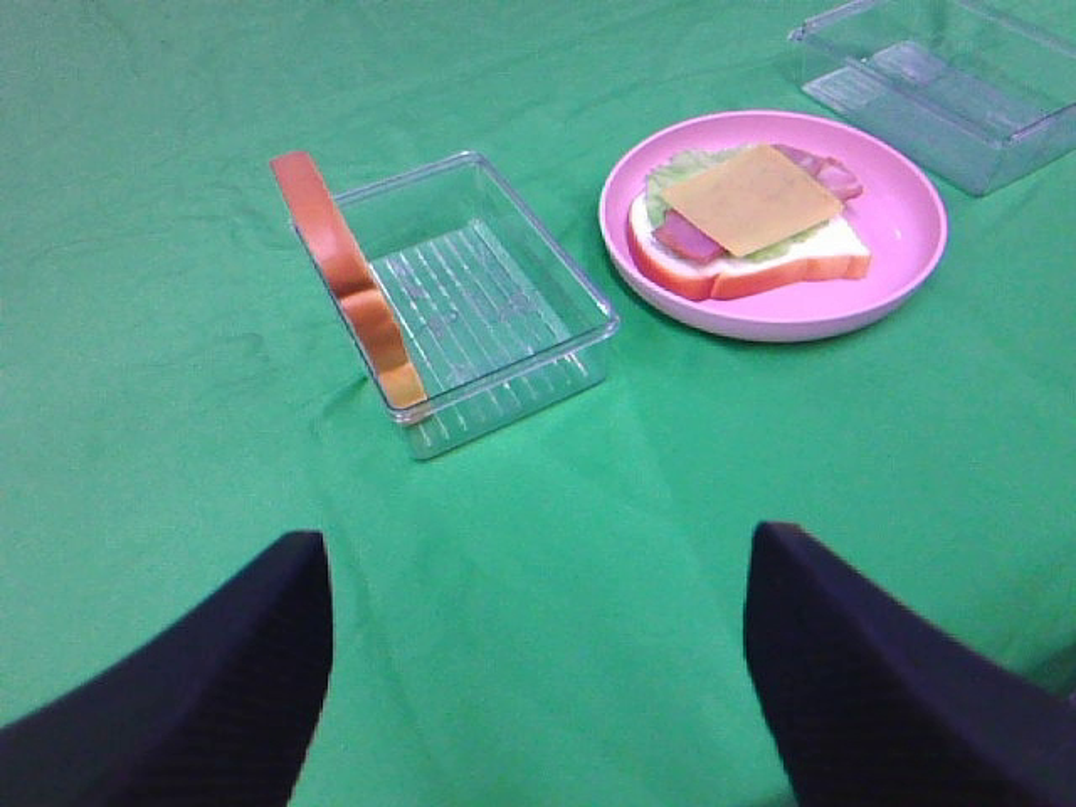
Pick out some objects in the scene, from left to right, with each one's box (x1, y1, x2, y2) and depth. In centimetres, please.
- clear plastic basket: [330, 151, 619, 459], 51.1 cm
- pink plate: [599, 109, 947, 341], 53.5 cm
- sandwich: [627, 143, 871, 301], 51.0 cm
- clear plastic basket: [790, 0, 1076, 195], 63.9 cm

